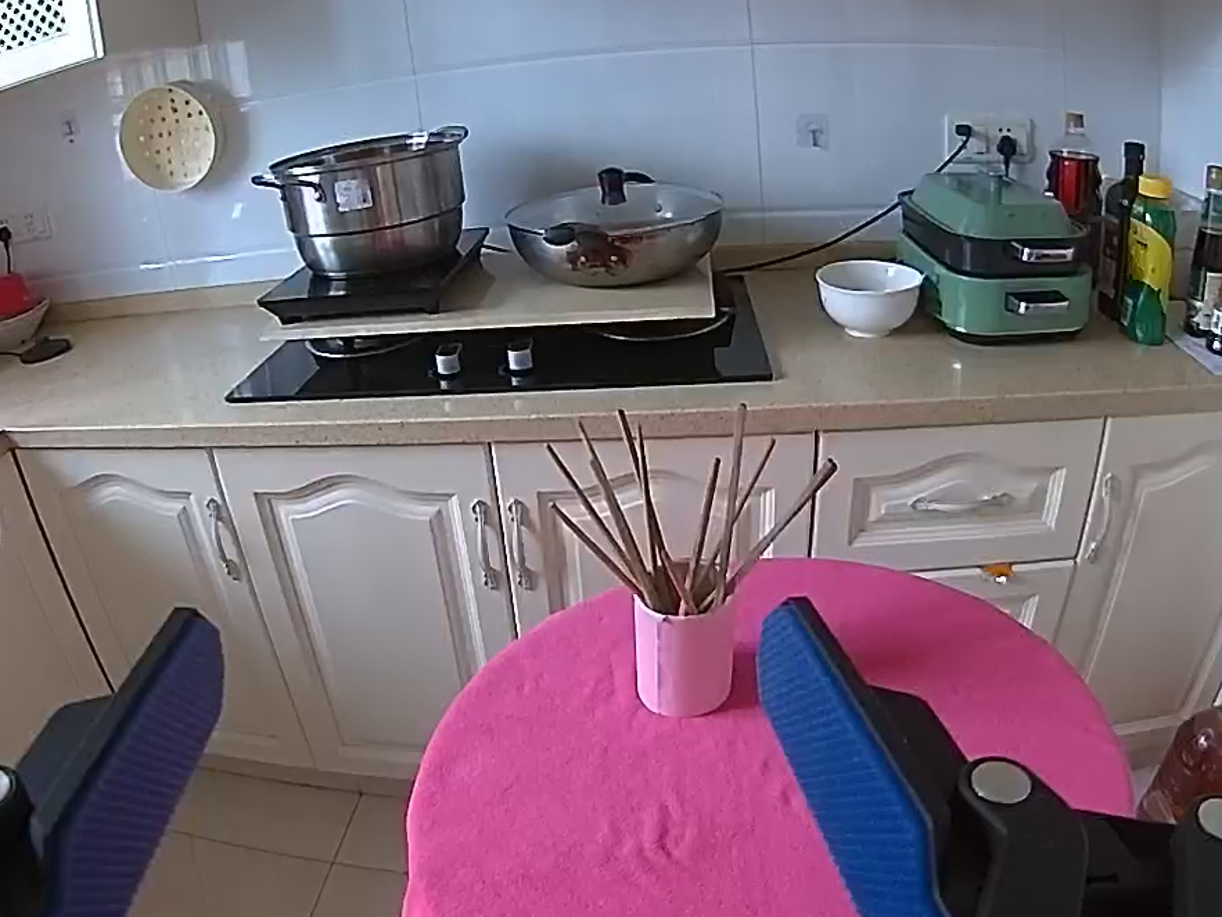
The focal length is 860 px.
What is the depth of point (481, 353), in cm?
121.3
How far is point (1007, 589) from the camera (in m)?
1.002
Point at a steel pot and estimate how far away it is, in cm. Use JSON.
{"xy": [365, 207], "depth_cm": 117.3}
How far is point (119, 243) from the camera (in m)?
1.709
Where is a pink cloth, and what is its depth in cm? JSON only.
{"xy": [626, 894], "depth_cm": 49.5}
